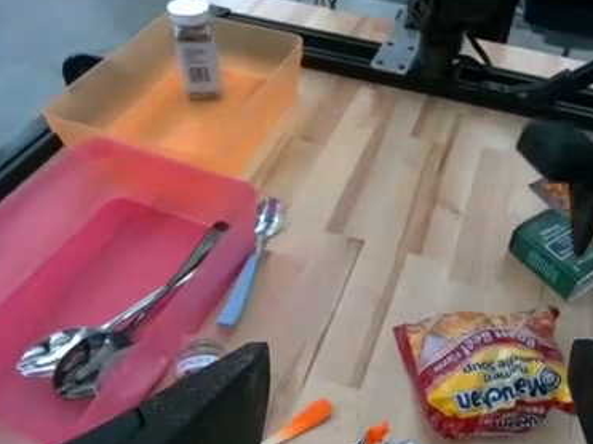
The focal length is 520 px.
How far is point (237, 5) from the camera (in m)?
0.801
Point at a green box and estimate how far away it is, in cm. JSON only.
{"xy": [573, 273], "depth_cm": 46.6}
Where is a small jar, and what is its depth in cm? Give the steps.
Pixel: (186, 8)
Opposite edges: (176, 51), (214, 44)
Apparent size = √((214 − 176)² + (51 − 44)²) = 39 px
True size ≈ 4.4 cm
Distance = focal length × true size / apparent size = 520 × 4.4 / 39 = 58.7 cm
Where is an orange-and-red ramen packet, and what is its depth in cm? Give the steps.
Pixel: (485, 360)
Opposite edges: (475, 314), (493, 432)
Apparent size = √((493 − 475)² + (432 − 314)²) = 119 px
True size ≈ 9.5 cm
Distance = focal length × true size / apparent size = 520 × 9.5 / 119 = 41.5 cm
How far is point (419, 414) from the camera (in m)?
0.403
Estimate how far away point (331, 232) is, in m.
0.519
